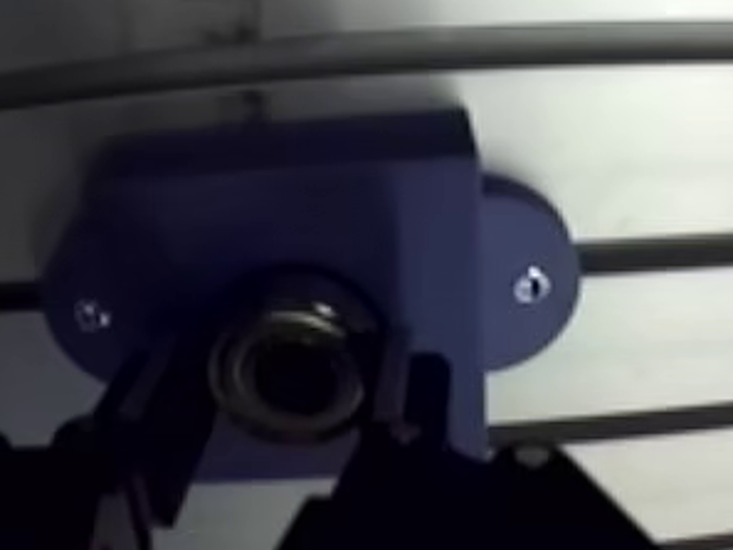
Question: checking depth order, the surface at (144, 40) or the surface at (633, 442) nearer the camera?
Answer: surface at (144, 40)

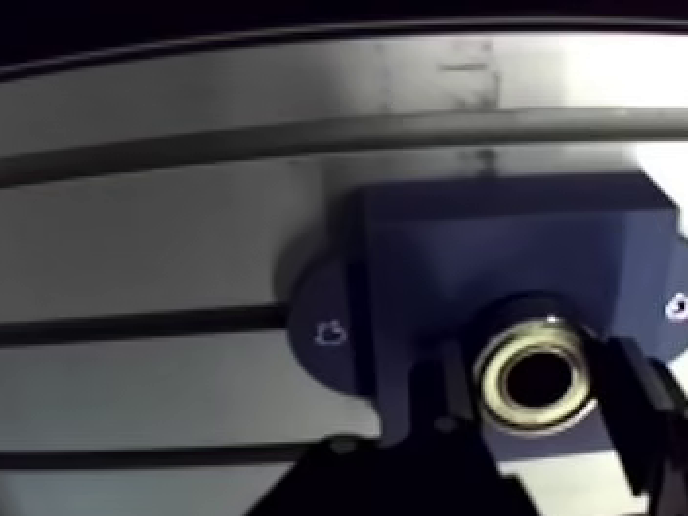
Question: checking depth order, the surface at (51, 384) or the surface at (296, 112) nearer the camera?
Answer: surface at (296, 112)

